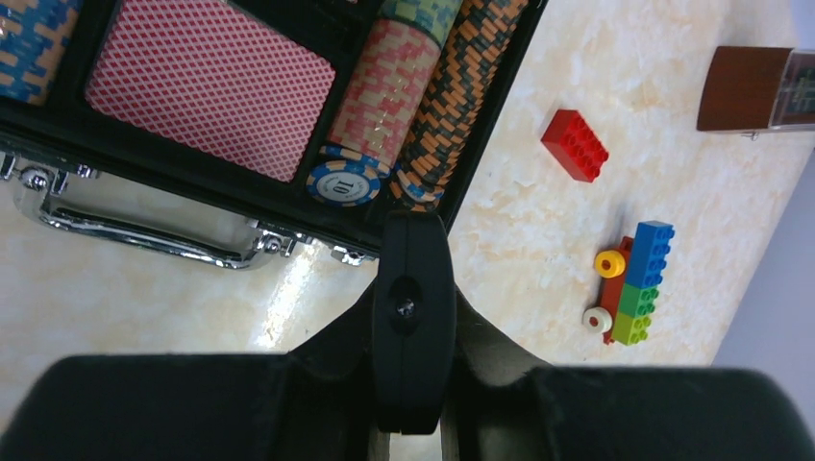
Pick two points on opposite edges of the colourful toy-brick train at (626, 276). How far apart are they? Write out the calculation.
Physical size: about 13.3 cm
Endpoints: (610, 343), (640, 223)
Size in pixels = sqrt((640 - 610)^2 + (343 - 223)^2) = 124 px
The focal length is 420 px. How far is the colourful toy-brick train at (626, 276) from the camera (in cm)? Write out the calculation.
Depth = focal length * physical size / size in pixels = 420 * 13.3 / 124 = 45.0 cm
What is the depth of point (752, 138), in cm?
56.6
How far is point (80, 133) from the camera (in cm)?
15.0
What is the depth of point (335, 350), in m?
0.081
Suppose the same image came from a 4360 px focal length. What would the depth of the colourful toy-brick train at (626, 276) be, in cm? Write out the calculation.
Depth = focal length * physical size / size in pixels = 4360 * 13.3 / 124 = 467.6 cm
